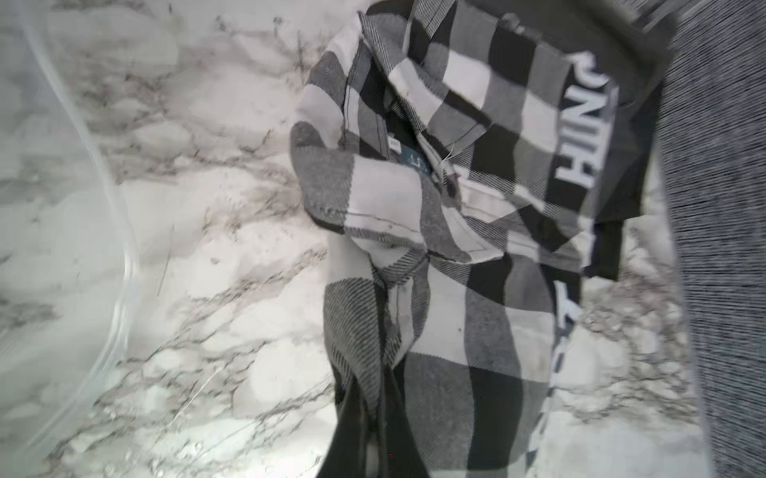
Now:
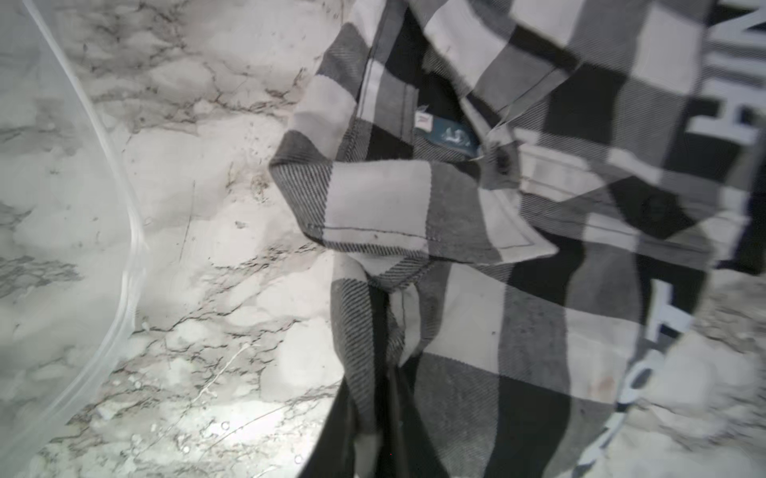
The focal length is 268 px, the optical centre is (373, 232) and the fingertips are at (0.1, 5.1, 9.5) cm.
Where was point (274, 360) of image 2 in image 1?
[246, 379]
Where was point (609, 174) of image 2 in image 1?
[517, 202]
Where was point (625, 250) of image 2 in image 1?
[533, 260]
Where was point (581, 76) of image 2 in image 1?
[493, 132]
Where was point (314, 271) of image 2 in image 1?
[281, 298]
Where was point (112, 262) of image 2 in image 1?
[96, 297]
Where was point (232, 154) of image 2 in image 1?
[208, 201]
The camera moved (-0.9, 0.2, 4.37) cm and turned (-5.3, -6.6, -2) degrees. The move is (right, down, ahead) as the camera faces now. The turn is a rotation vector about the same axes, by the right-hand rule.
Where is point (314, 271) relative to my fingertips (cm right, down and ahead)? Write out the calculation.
Same point in image 1: (281, 298)
Lens distortion: small
Corrected for the turn = (281, 298) rotated by (5.3, 6.6, 2) degrees = (314, 268)
Parallax in y = 268 − 271 = -3 px, too small to triangulate
Depth by eye ≈ 18.9 cm
Right of the camera ≈ -4.1 cm
Down from the camera ≈ 2.6 cm
Offset = (right, down, depth) − fingertips = (-4.1, 2.6, 18.9) − (0.1, 5.1, 9.5) = (-4.2, -2.5, 9.4) cm
Is that point where the fingertips would close? no
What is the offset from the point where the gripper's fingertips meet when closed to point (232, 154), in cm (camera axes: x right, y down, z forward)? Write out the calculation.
Same point in image 1: (208, 201)
Lens distortion: small, but non-square pixels can throw off triangulation
Depth by eye ≈ 19.2 cm
Right of the camera ≈ -10.0 cm
Down from the camera ≈ -5.2 cm
Offset = (right, down, depth) − fingertips = (-10.0, -5.2, 19.2) − (0.1, 5.1, 9.5) = (-10.1, -10.3, 9.7) cm
Is that point where the fingertips would close? no
